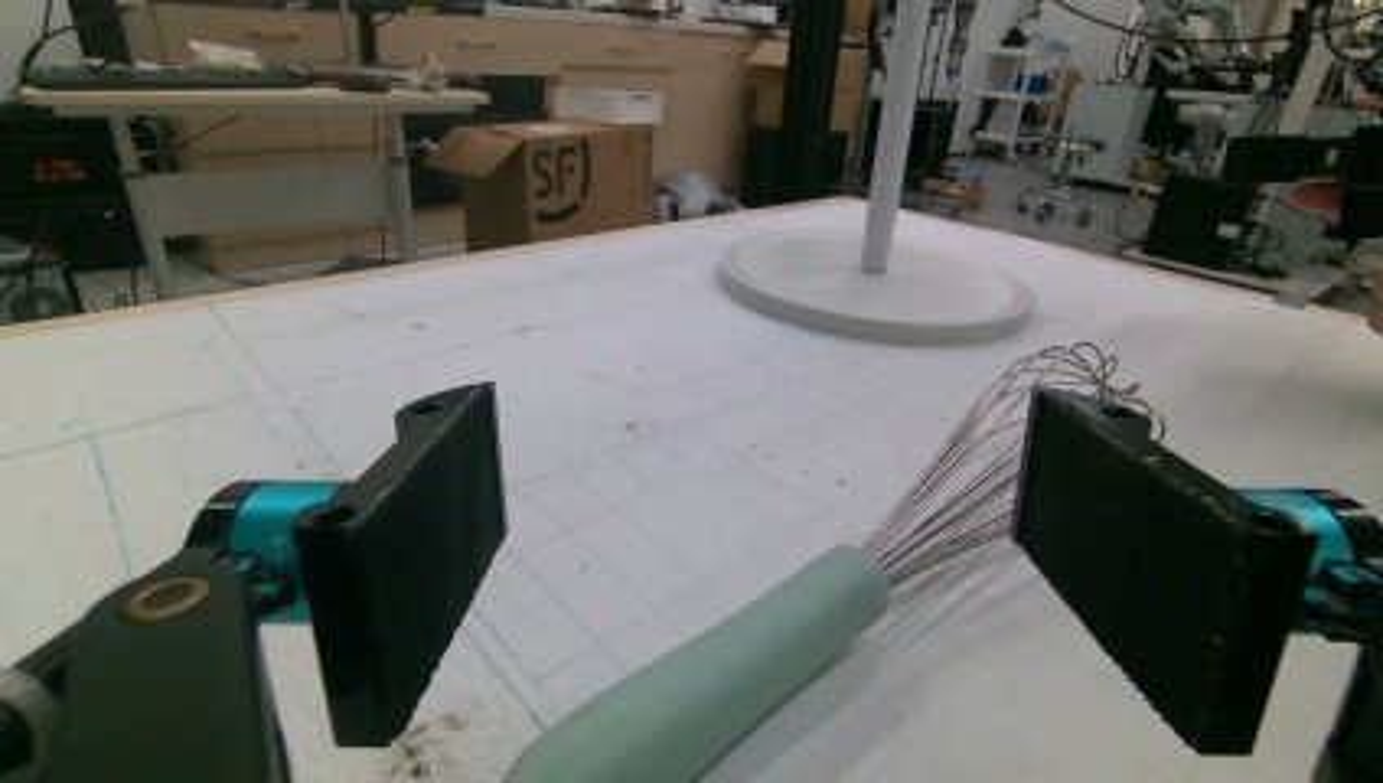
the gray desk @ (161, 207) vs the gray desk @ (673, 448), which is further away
The farther one is the gray desk @ (161, 207).

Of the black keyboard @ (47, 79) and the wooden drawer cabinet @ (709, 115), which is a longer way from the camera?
The more distant is the wooden drawer cabinet.

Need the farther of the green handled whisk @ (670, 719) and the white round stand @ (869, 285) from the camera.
Looks like the white round stand.

